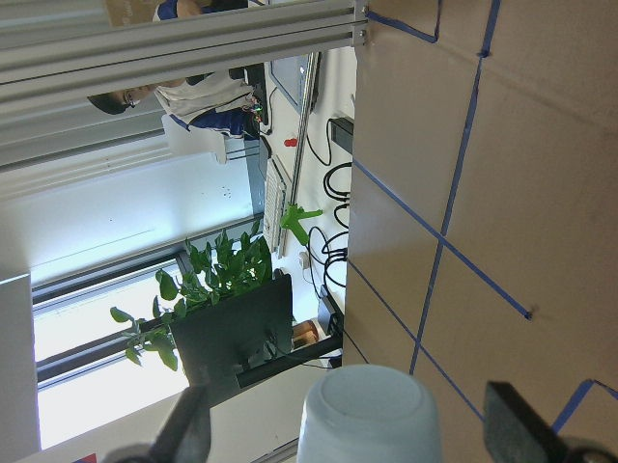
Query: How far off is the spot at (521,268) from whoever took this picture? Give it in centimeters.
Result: 50.5cm
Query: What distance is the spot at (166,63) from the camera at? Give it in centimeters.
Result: 51.9cm
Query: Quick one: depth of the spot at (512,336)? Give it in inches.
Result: 21.9in
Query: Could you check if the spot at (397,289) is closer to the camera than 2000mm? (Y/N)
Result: Y
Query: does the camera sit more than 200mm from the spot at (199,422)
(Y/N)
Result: N
